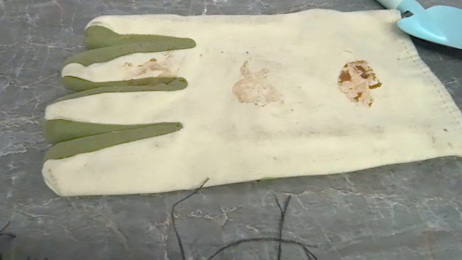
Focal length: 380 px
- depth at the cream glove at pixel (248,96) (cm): 25
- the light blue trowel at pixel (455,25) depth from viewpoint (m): 0.29
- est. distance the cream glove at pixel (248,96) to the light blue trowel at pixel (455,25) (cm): 18
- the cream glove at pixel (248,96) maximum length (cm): 26
